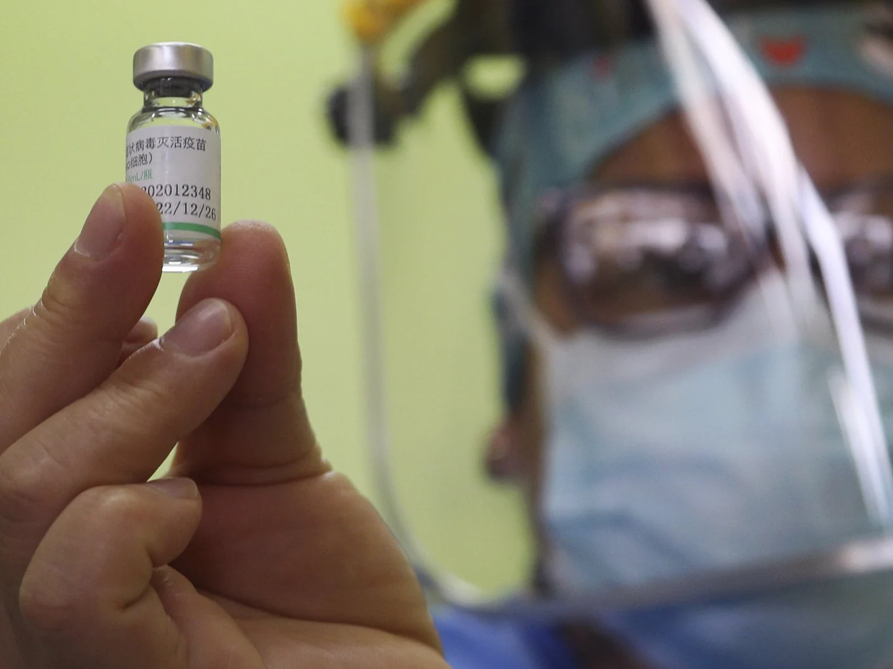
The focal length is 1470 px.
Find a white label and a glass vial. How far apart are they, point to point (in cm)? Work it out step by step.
White label: pixel (179, 175), depth ≈ 23.2 cm
Glass vial: pixel (177, 152), depth ≈ 23.2 cm
Offset across the image ≈ 0.4 cm
Depth offset = 23.2 - 23.2 = 0.0 cm
Straight-line distance = √(offset across the image² + depth offset²) = √(0.4² + 0.0²) = 0.4 cm
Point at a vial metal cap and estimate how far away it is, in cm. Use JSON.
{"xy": [172, 63], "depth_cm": 23.7}
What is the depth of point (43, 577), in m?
0.22
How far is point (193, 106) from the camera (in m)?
0.24
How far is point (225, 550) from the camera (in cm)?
26.0
